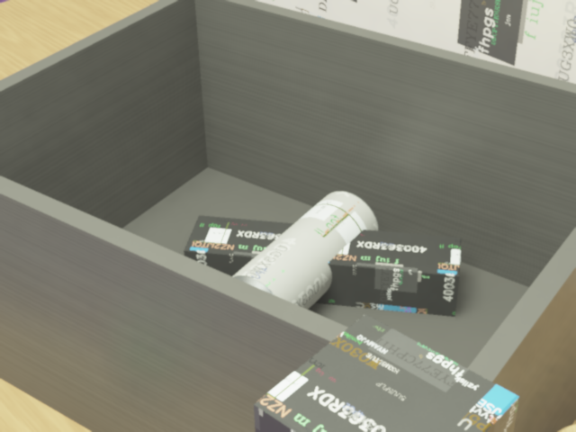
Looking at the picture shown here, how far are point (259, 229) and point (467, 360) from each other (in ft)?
0.595

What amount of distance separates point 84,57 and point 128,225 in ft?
0.530

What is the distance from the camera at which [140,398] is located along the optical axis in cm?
56.5

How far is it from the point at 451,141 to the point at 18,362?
1.113 feet

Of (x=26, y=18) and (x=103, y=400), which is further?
(x=26, y=18)

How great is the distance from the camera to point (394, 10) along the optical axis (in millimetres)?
1109

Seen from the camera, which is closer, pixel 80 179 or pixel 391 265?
pixel 391 265

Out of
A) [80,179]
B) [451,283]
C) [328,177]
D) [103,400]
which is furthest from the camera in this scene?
[328,177]

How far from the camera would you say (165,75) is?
78.4 cm

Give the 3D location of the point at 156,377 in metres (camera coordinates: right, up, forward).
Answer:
(-0.074, -0.091, 0.544)

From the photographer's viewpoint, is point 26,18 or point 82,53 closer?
point 82,53

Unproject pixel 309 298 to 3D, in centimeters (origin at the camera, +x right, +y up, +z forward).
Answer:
(1.5, -5.8, 68.1)

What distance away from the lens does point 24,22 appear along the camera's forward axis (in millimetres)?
1156

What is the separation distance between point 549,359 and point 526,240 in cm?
22.2

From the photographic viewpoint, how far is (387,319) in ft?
2.304

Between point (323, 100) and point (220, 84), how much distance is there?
0.105 m

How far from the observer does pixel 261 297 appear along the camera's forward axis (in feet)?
1.528

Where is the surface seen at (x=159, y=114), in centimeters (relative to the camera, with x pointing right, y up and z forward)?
(-10.5, 8.3, 79.5)

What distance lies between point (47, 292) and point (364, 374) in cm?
27.3

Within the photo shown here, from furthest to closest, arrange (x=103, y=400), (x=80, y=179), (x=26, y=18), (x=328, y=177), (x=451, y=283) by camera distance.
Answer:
(x=26, y=18)
(x=328, y=177)
(x=80, y=179)
(x=451, y=283)
(x=103, y=400)

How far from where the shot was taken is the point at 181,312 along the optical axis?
1.633ft

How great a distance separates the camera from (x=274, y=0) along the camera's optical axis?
1271 mm

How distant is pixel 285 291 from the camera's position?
2.172ft
